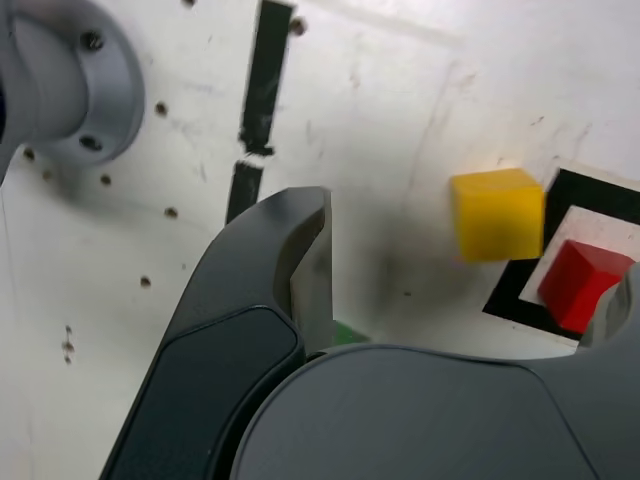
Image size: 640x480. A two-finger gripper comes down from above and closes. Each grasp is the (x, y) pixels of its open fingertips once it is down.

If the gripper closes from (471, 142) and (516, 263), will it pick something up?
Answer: Yes

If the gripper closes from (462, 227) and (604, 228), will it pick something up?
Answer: No

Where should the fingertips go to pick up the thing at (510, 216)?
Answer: [[431, 214], [544, 201]]

